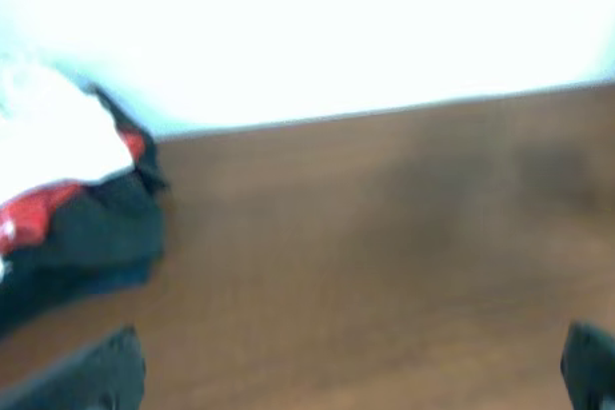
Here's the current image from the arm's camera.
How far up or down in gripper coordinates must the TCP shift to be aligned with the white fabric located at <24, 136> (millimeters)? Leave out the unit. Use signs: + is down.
51
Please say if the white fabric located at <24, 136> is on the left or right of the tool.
left
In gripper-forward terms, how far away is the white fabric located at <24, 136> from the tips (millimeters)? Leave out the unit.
296
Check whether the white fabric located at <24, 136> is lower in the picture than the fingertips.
no
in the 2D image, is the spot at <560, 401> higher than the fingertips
no
